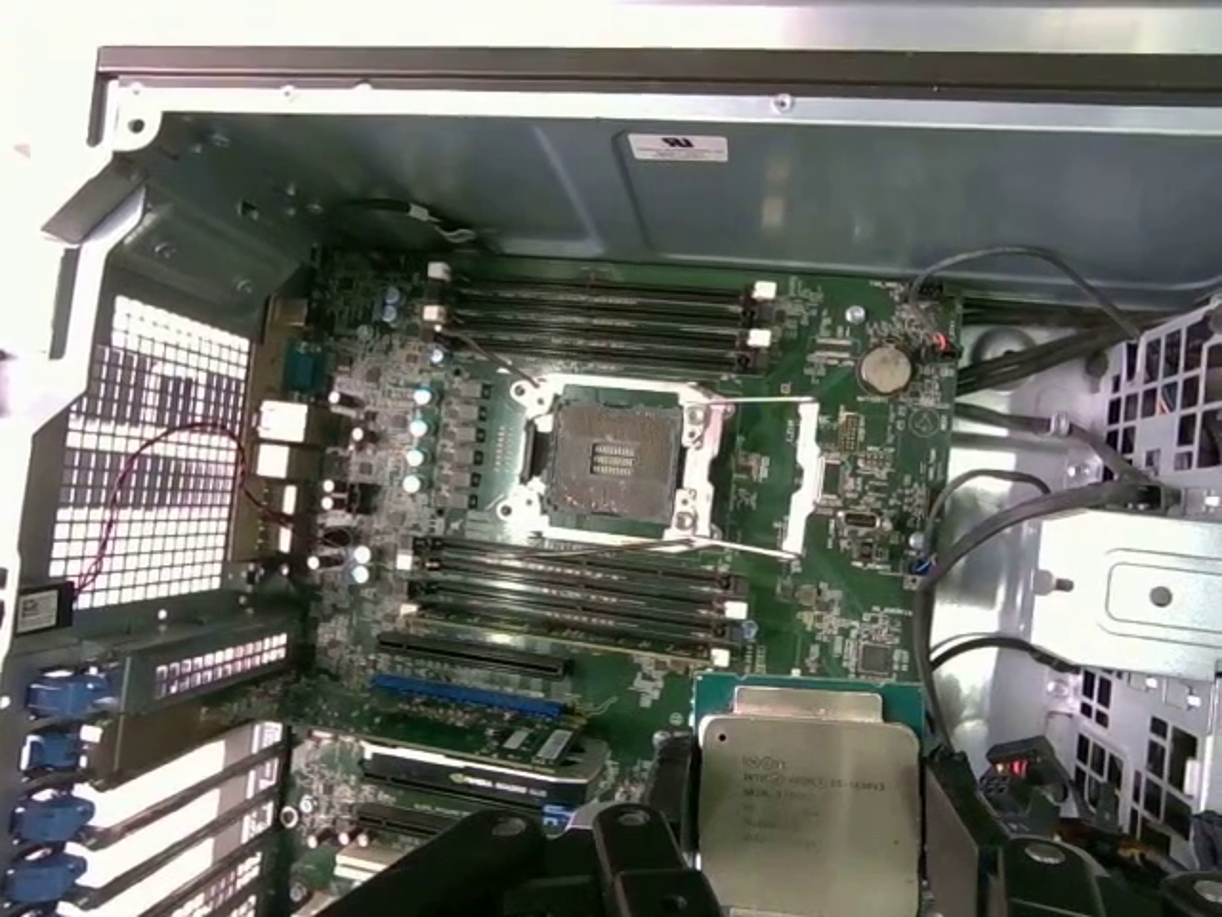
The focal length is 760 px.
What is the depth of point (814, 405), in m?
0.251
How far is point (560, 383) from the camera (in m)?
0.311
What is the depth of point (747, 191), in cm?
23.3
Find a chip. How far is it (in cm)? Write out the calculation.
Pixel: (613, 467)
Opposite edges: (553, 458), (679, 465)
Size in the image = √((679 − 553)² + (465 − 458)²) = 126 px
Actual size ≈ 5.1 cm
Depth = focal length × actual size ÷ size in the image = 760 × 5.1 ÷ 126 = 30.8 cm
